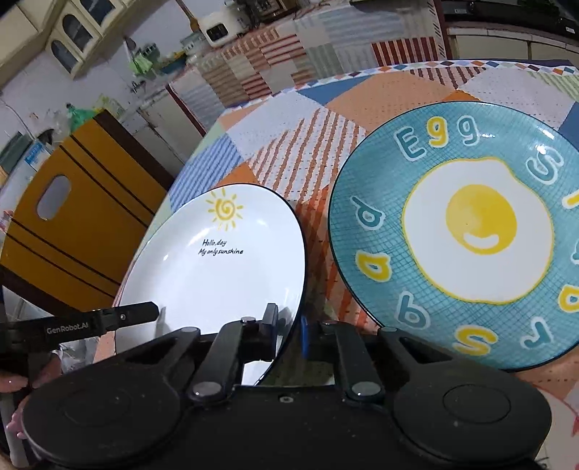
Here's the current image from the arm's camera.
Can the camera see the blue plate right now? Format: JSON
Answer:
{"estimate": true}
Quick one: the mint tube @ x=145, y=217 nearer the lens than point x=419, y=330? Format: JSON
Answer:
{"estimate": null}
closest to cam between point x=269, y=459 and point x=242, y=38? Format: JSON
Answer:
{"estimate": "point x=269, y=459"}
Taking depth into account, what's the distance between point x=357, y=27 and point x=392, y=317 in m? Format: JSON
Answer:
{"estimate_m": 1.066}
